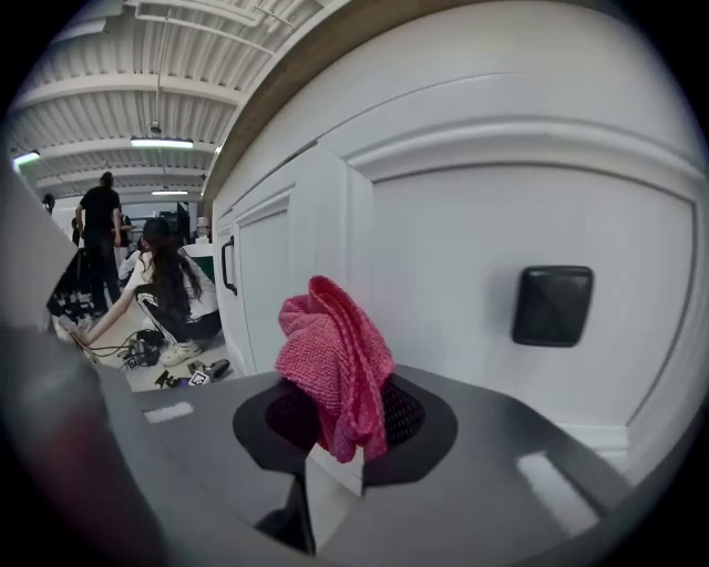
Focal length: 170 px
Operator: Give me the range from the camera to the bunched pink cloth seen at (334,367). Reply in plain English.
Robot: From the viewpoint of this photo, the bunched pink cloth seen at (334,367) is 6.9 centimetres away.
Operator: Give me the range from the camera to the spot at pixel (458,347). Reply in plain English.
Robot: From the viewpoint of this photo, the spot at pixel (458,347) is 7.5 centimetres away.
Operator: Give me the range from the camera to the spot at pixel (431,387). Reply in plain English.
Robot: From the viewpoint of this photo, the spot at pixel (431,387) is 6.4 centimetres away.
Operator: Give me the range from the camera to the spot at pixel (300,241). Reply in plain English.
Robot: From the viewpoint of this photo, the spot at pixel (300,241) is 14.1 centimetres away.
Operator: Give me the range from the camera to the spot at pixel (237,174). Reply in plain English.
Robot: From the viewpoint of this photo, the spot at pixel (237,174) is 26.3 centimetres away.
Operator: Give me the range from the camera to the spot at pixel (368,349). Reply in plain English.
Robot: From the viewpoint of this photo, the spot at pixel (368,349) is 7.5 centimetres away.
